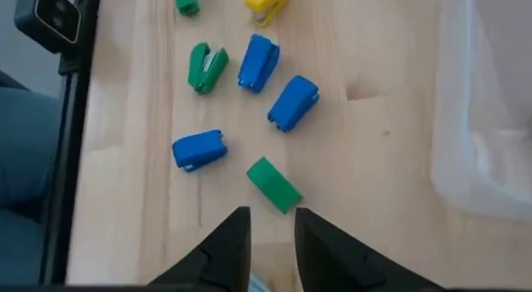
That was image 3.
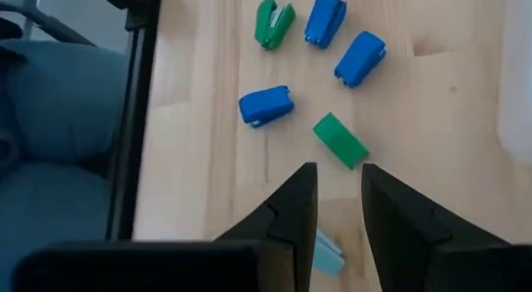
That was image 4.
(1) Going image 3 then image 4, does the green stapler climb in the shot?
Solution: Yes.
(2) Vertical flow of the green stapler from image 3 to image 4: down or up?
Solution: Up.
